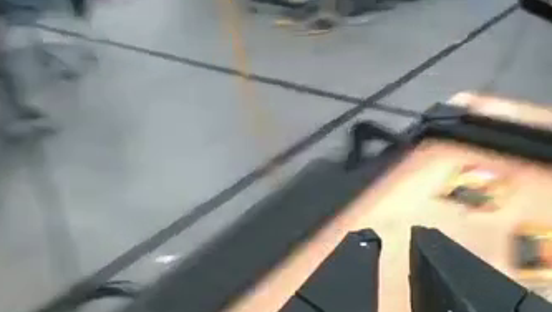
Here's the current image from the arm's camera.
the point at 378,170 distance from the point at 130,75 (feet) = 10.9
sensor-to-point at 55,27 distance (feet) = 15.6
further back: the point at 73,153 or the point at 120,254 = point at 73,153
